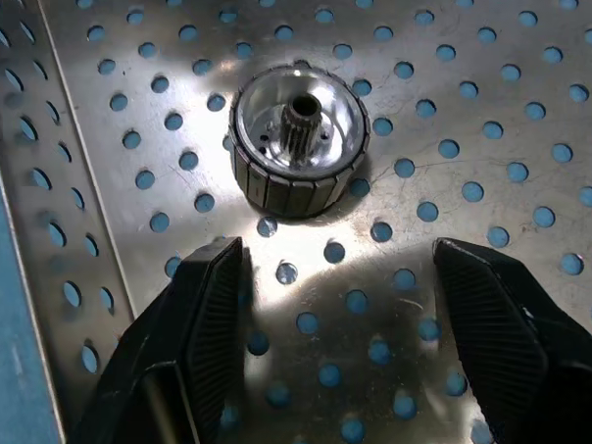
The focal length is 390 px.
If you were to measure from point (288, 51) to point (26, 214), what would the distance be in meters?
0.088

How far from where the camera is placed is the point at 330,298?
10.3 centimetres

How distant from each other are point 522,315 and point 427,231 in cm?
4.5

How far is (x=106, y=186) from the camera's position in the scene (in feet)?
0.371

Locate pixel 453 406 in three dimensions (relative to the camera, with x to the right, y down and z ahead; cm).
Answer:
(3.9, 4.6, 9.7)

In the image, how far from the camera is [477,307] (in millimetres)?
81

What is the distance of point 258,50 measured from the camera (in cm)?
12.5

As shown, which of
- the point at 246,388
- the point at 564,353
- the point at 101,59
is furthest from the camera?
the point at 101,59

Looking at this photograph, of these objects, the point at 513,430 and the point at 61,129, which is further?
the point at 61,129

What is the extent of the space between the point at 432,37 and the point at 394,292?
0.083 meters

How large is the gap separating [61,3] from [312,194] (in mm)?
114

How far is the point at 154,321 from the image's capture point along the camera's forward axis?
67 millimetres

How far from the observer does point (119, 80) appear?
0.401 ft

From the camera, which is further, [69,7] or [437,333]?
[69,7]

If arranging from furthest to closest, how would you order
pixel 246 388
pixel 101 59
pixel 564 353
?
1. pixel 101 59
2. pixel 246 388
3. pixel 564 353

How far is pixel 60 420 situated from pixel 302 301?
5.8 centimetres

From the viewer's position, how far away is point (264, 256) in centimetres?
10.6

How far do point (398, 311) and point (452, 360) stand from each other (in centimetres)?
1.8

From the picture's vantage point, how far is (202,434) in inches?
2.59

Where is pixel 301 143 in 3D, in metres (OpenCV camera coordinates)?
(0.001, -0.018, 0.088)

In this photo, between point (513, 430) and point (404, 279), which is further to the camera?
point (404, 279)

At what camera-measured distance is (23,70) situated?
0.106 metres

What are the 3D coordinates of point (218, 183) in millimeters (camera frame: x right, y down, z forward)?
(-23, -11, 112)
